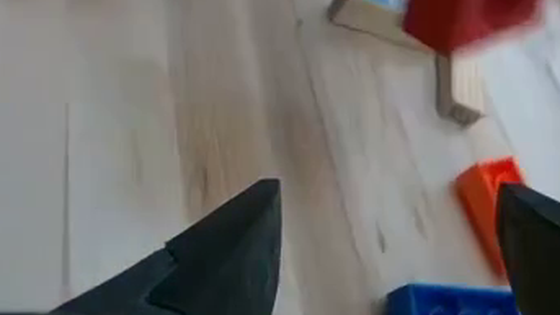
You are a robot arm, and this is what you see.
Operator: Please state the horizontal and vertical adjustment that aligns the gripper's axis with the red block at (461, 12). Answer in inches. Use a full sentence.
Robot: The alignment correction needed for the red block at (461, 12) in the gripper frame is 1.2 inches right and 0.9 inches up.
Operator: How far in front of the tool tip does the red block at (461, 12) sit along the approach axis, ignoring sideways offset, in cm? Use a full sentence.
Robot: The remaining forward travel before the fingers are even with the red block at (461, 12) is 10.1 centimeters.
